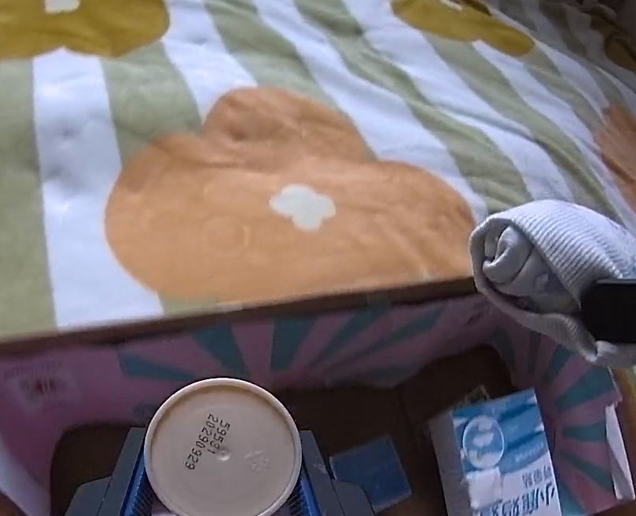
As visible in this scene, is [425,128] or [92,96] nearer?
[92,96]

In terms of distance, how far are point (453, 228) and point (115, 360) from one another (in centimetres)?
28.4

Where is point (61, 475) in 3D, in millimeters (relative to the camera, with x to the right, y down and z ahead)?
(-130, 111, 206)

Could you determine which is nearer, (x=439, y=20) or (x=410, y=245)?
(x=410, y=245)

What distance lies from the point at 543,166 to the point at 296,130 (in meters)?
0.257

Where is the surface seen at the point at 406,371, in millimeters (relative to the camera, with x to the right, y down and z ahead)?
(55, 67, 284)

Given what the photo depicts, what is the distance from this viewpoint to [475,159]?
433 millimetres

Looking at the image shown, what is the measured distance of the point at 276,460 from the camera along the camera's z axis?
0.098 meters

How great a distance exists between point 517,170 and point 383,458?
1.067 ft

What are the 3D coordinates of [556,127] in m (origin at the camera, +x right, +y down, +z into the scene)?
(0.289, -0.160, 0.518)

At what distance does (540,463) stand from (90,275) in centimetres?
30.4

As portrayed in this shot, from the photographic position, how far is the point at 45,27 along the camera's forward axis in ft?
1.467

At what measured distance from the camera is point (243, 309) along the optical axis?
18.9cm

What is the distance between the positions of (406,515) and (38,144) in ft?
1.250

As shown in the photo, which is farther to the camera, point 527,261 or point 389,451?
point 389,451

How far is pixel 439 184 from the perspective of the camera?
1.338 ft

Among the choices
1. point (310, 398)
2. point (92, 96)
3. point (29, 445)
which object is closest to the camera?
point (29, 445)

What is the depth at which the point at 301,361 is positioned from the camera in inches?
9.34

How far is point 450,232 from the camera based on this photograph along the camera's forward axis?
0.377 metres

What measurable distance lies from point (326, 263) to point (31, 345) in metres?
0.206

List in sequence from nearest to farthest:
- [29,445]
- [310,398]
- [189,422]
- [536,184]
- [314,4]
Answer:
[189,422], [29,445], [310,398], [536,184], [314,4]

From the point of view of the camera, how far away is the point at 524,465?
9.30 inches

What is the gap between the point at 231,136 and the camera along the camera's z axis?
1.306 ft
